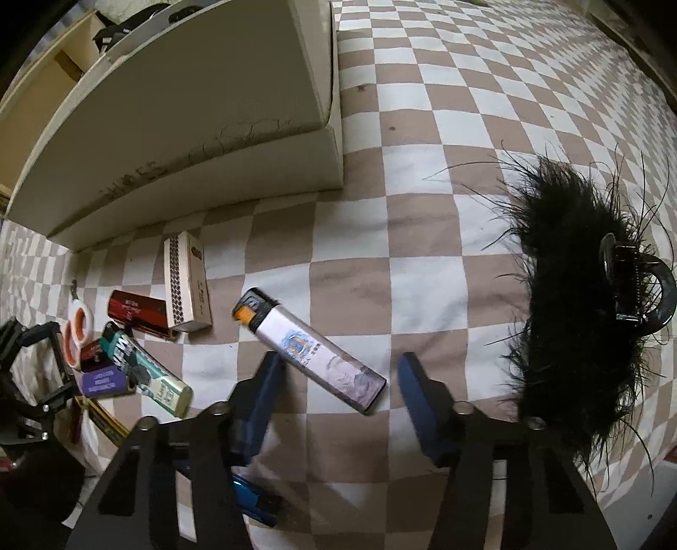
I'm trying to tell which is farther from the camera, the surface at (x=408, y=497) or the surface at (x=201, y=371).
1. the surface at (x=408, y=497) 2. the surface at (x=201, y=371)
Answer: 2. the surface at (x=201, y=371)
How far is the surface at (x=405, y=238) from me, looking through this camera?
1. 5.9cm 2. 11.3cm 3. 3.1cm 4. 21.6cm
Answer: 2. 11.3cm
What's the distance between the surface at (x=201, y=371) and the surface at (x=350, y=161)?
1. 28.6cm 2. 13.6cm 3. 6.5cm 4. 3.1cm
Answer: 2. 13.6cm
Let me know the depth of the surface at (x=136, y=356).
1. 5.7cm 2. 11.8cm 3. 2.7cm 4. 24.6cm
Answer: 2. 11.8cm
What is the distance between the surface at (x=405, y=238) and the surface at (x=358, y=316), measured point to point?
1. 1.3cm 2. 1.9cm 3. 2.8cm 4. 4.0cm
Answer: 4. 4.0cm
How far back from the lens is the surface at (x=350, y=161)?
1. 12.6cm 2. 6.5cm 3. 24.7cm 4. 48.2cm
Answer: 1. 12.6cm
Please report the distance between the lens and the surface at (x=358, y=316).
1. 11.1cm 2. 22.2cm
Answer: 1. 11.1cm
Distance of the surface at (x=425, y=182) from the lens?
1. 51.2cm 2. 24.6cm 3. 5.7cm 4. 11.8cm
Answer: 4. 11.8cm
